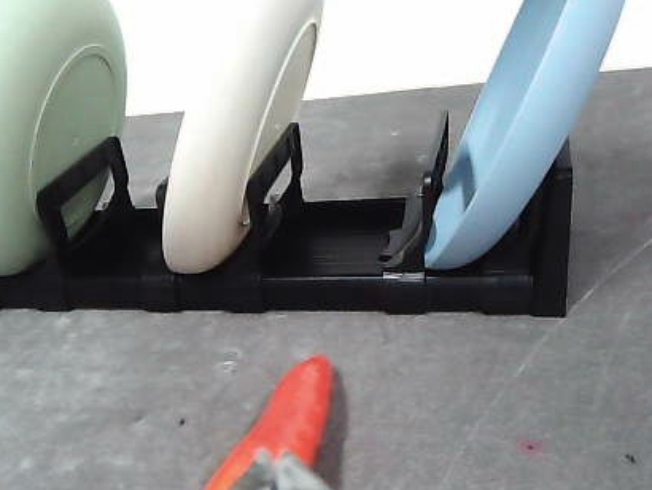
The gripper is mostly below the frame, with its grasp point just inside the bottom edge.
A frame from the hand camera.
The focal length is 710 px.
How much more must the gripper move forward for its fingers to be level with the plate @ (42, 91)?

The along-axis distance from the fingertips to the plate @ (42, 91) works out to 29.3 cm.

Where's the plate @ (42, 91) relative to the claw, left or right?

Relative to my fingers, the plate @ (42, 91) is on my left.

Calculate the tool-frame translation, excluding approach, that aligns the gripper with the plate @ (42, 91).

The in-plane displacement from the gripper axis to the plate @ (42, 91) amounts to 12.4 cm left and 5.5 cm up.

